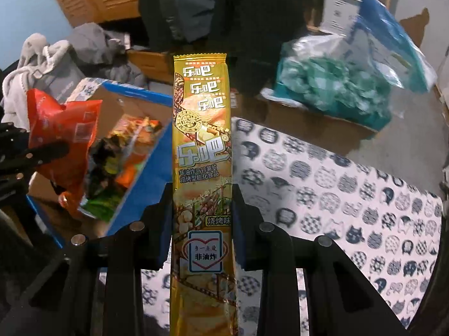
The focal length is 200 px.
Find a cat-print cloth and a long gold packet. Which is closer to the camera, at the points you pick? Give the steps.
Cat-print cloth: at (307, 190), depth: about 30.4 cm
Long gold packet: at (204, 285), depth: about 8.3 cm
Depths: 8.3 < 30.4
Closer: long gold packet
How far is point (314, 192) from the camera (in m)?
0.299
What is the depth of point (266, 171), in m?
0.334
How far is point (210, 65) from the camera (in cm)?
12.4
